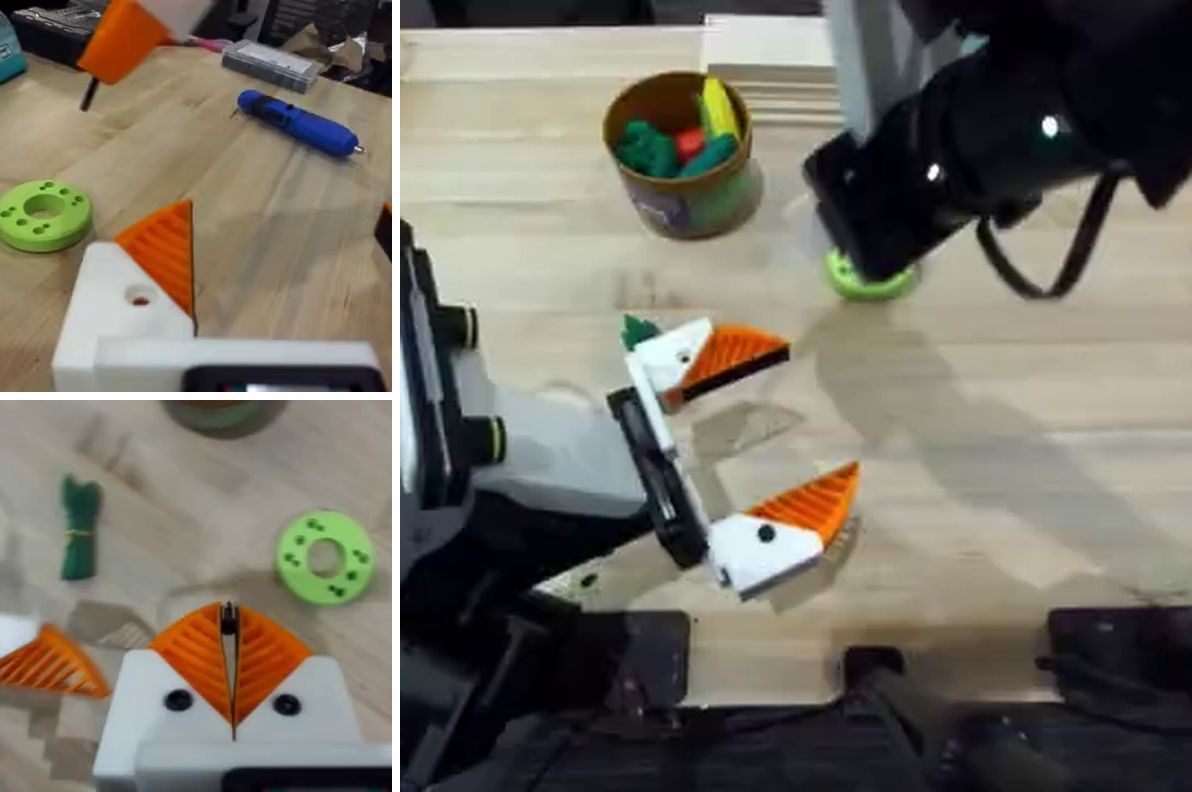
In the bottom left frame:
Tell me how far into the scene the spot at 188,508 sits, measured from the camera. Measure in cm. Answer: about 39.3 cm
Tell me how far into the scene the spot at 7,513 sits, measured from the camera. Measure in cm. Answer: about 41.1 cm
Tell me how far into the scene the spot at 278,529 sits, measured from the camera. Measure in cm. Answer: about 38.6 cm
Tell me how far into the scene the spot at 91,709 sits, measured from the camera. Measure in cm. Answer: about 41.1 cm
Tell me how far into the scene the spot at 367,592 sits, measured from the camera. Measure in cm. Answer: about 38.0 cm
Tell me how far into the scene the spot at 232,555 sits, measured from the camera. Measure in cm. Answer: about 39.1 cm
